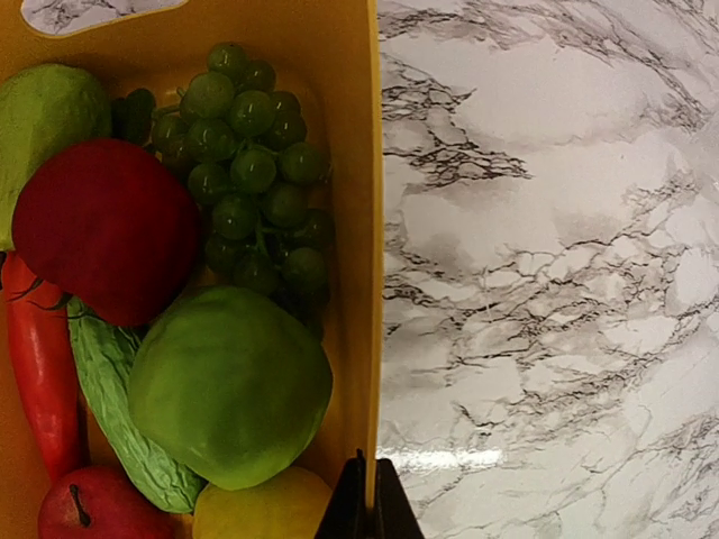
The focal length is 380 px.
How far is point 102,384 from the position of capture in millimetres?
135

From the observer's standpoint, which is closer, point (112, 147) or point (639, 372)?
point (112, 147)

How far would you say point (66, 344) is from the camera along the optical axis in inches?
5.54

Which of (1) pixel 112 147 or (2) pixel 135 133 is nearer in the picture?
(1) pixel 112 147

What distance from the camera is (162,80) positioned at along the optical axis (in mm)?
158

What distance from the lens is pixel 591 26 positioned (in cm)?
19.6

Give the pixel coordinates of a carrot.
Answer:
[39, 376]

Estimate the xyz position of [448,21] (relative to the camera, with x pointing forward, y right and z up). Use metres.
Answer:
(0.186, 0.049, 0.151)

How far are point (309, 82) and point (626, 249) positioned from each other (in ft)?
0.692

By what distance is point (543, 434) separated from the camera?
203 millimetres

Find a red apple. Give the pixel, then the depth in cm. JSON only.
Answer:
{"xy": [103, 230], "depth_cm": 10.7}

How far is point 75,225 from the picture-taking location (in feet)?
0.335

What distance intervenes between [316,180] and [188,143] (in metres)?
0.058

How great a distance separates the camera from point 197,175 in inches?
5.57

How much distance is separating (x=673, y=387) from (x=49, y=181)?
0.384m

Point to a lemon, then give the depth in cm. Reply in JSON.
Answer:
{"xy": [264, 511], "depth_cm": 11.8}

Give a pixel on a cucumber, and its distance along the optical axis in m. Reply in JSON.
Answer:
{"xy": [112, 387], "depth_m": 0.135}

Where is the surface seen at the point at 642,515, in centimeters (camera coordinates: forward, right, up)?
(22.1, 23.6, -20.5)

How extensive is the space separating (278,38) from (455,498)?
0.263 meters

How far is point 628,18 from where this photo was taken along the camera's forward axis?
0.656 ft

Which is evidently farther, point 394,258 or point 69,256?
point 394,258
